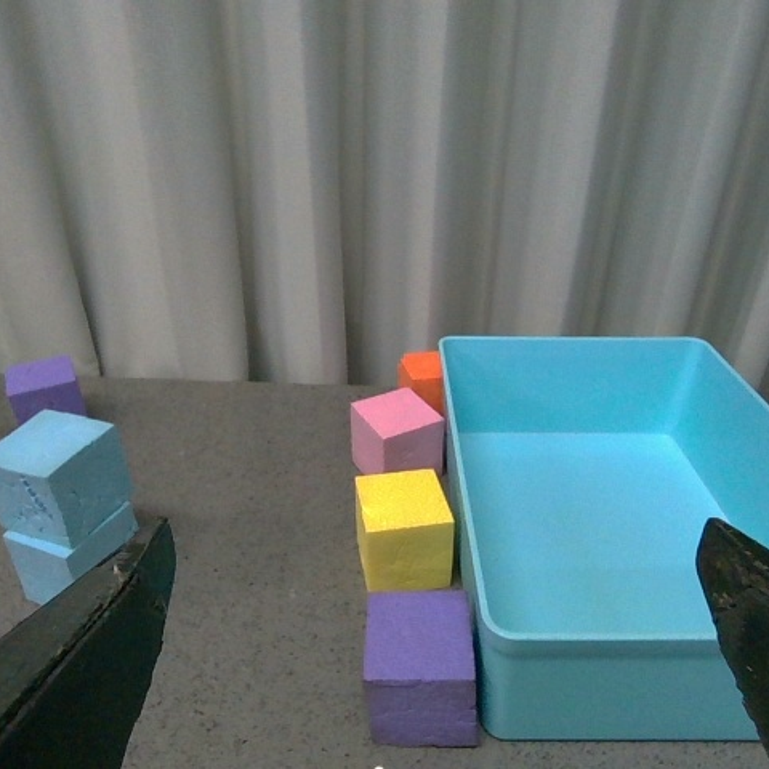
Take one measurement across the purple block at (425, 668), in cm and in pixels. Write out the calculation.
Actual span ≈ 5.7 cm
Endpoints: (363, 671), (472, 667)
Apparent span = sqrt((472 - 363)^2 + (671 - 667)^2) = 109 px
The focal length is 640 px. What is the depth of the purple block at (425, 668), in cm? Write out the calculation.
Depth = focal length * actual span / apparent span = 640 * 5.7 / 109 = 33.5 cm
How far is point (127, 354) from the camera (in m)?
0.734
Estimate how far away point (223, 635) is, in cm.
42.4
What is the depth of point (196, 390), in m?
0.706
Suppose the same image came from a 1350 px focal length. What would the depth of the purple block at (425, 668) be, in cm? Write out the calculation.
Depth = focal length * actual span / apparent span = 1350 * 5.7 / 109 = 70.6 cm
